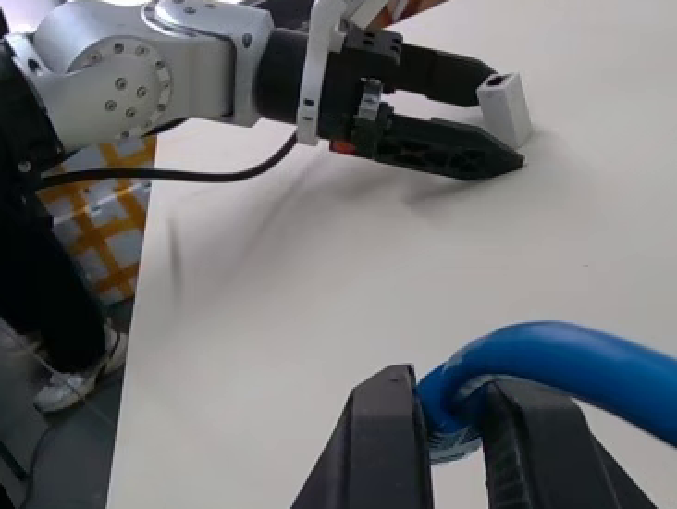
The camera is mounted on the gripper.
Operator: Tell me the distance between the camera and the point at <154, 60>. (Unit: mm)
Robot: Depth: 369 mm.
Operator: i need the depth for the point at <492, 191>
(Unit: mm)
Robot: Roughly 363 mm from the viewpoint.
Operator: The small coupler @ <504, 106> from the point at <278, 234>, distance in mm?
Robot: Close to 139 mm.
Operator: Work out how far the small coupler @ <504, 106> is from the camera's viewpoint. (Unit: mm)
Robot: It's about 389 mm away.
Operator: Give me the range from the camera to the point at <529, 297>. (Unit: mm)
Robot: Looks like 283 mm.
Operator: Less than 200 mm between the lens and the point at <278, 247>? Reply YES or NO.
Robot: NO
